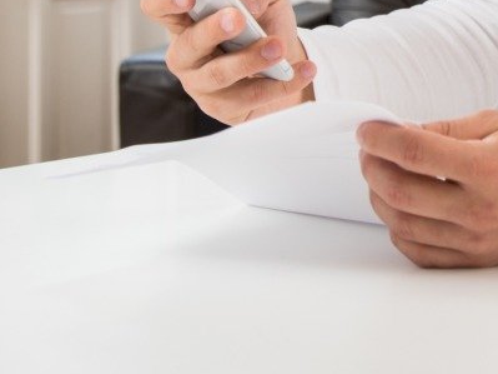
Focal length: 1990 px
From the camera's point of view, which is nearer: the white paper or pixel (x=55, y=31)? Use a full sentence.
Of the white paper and pixel (x=55, y=31), the one in front from the camera's view is the white paper.
Could you estimate how far pixel (x=154, y=188) is from the camera? Use a full sentence.
The distance from the camera to pixel (x=154, y=188) is 1.37 m.
Verify: pixel (x=151, y=99) has smaller depth from the camera than pixel (x=64, y=199). (yes/no)
No
Say how far pixel (x=154, y=188) is from the white paper located at (x=278, y=159). Use a full sentence.
Measured point to point, pixel (x=154, y=188) and the white paper located at (x=278, y=159) are 0.17 m apart.
